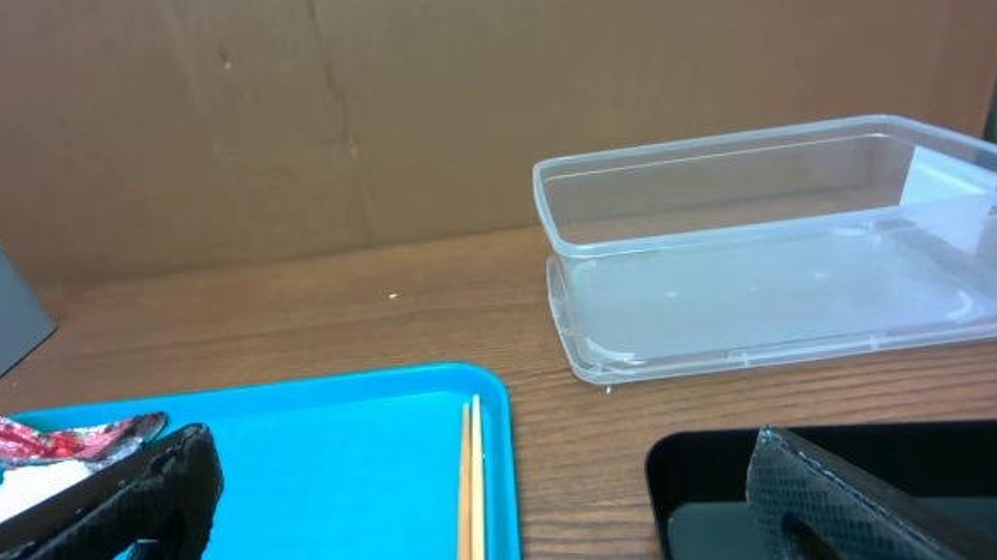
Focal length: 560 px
Q: Let me know the depth of the black tray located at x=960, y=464. (in millimetres)
A: About 256 mm.
Q: Please say if the red wrapper is on the left or right of the tool.
A: For the red wrapper, it's left.
Q: To grab the black tray, do I steer left or right?
A: Right!
Q: What is the forward (approach-axis) distance from the jaw tips to the red wrapper? (in millimetres)
A: About 208 mm.
